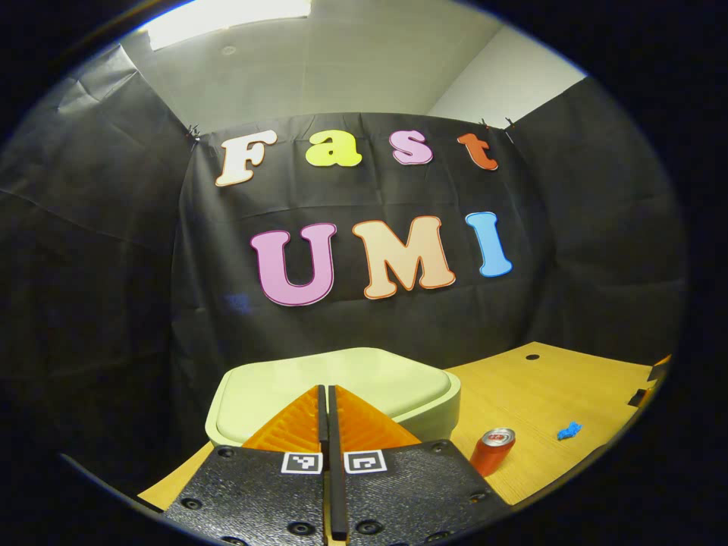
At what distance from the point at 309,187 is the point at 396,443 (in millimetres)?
840

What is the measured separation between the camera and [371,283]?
0.75m

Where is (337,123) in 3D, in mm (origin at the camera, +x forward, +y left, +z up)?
(891, 91, 775)

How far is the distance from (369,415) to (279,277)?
66.2 centimetres

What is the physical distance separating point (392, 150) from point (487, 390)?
1.03 meters

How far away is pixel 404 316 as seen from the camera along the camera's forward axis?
29.63 inches

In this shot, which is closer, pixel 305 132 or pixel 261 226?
pixel 261 226

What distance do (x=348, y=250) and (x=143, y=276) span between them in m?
0.65

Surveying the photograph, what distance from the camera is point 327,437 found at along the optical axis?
84mm

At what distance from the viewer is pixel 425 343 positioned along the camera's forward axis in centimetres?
75.2

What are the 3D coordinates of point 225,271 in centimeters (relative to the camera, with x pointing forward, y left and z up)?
(68.8, 44.8, 0.8)

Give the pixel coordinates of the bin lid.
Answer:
[342,379]

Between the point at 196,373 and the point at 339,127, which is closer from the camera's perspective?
the point at 196,373

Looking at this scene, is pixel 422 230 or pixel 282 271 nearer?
pixel 282 271

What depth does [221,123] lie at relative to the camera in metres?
1.48

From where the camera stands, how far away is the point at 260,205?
28.99 inches

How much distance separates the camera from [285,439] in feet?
0.25

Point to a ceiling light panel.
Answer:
(229,14)

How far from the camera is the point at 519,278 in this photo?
80.1 centimetres
